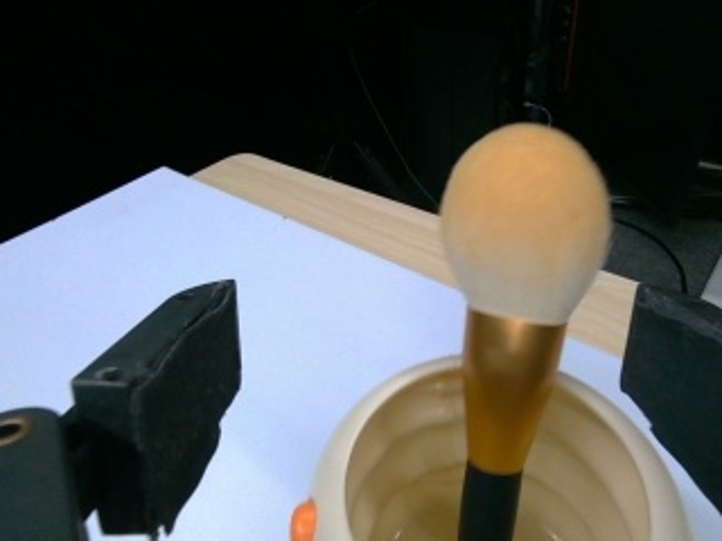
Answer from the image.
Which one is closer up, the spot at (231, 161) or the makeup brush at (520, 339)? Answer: The makeup brush at (520, 339).
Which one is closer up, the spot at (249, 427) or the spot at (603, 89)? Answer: The spot at (249, 427).
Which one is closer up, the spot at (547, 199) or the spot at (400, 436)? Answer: The spot at (547, 199).
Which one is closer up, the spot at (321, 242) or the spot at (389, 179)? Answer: The spot at (321, 242).
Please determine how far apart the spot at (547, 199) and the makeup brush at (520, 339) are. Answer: ~38 mm.
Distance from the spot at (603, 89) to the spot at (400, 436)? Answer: ~1402 mm.
